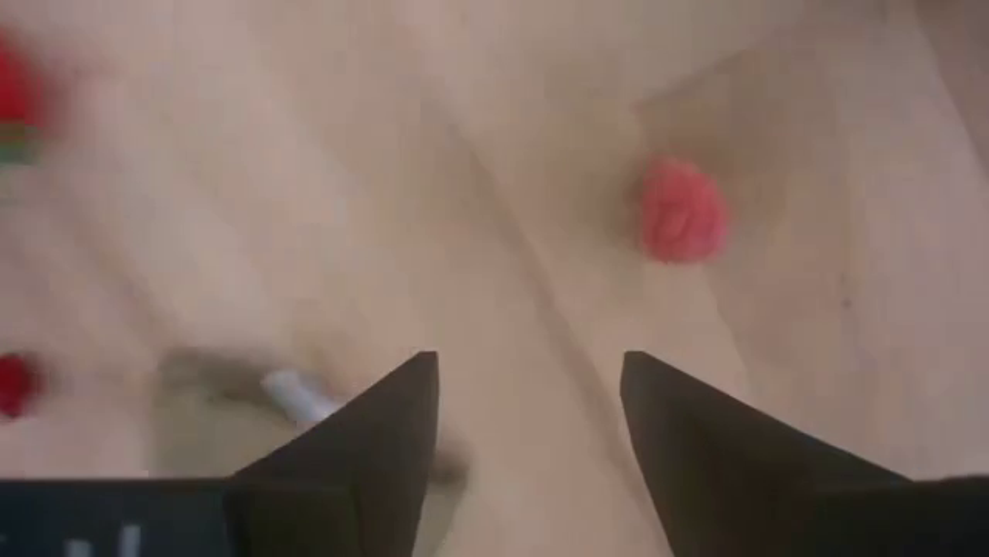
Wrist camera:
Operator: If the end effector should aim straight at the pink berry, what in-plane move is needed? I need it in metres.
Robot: 0.045 m to the right, then 0.024 m up.
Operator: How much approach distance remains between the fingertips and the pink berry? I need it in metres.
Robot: 0.048 m.
